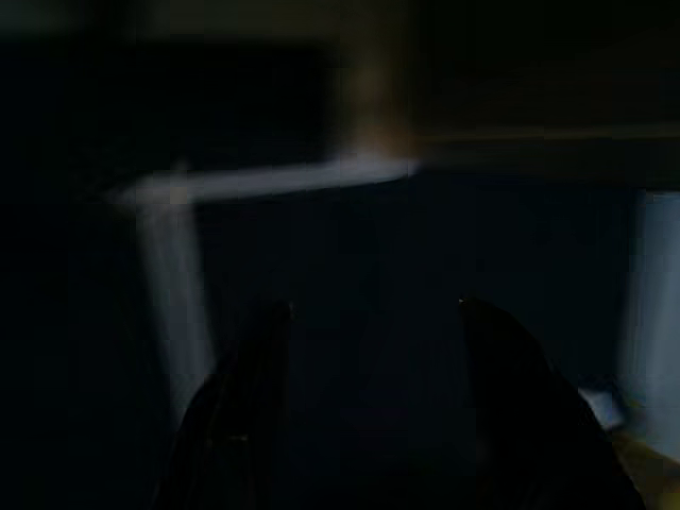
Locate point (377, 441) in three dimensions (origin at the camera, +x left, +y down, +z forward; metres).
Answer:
(-0.068, 0.346, 0.777)

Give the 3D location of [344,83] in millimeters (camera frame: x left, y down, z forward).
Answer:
(-9, -299, 770)

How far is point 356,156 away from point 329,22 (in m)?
0.244

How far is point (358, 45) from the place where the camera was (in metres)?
0.781

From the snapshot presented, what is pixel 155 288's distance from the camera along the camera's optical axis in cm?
57.6

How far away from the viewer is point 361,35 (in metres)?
0.778

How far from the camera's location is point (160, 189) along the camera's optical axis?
57.0cm

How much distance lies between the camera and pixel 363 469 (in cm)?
77.9

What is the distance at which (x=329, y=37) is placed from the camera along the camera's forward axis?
76.4 centimetres

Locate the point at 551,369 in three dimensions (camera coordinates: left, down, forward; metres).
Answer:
(-0.040, 0.022, 0.080)

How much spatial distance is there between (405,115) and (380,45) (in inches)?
5.46

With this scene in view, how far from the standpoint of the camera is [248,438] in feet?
0.221

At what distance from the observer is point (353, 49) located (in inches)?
30.70

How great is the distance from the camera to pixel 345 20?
2.543ft
